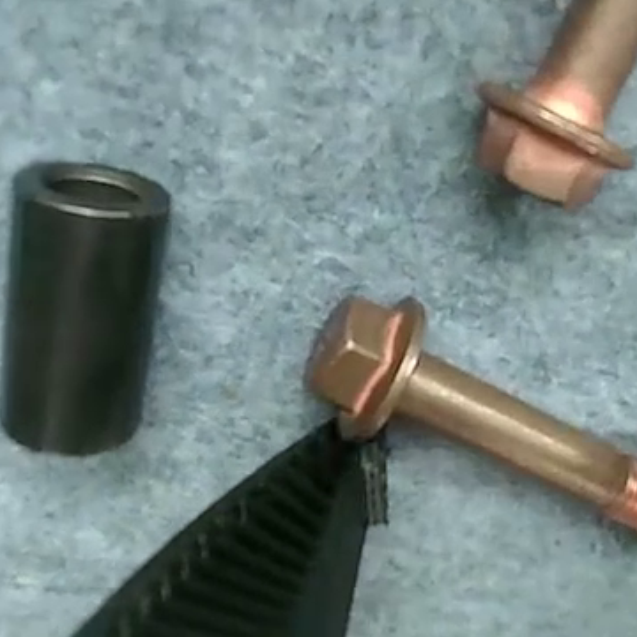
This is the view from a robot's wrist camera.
Question: Taking depth into account, what's the distance between the copper bolt located at (489, 434) and the black sleeve located at (82, 306) in centimeters? Answer in JSON.
Answer: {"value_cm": 5.5}

Question: Estimate the distance from the camera to the copper bolt. (Unit: centimeters) Answer in JSON.
Answer: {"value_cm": 11.1}

Question: How long does the black sleeve measure from end to end in centimeters? Answer in JSON.
Answer: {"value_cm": 3.7}

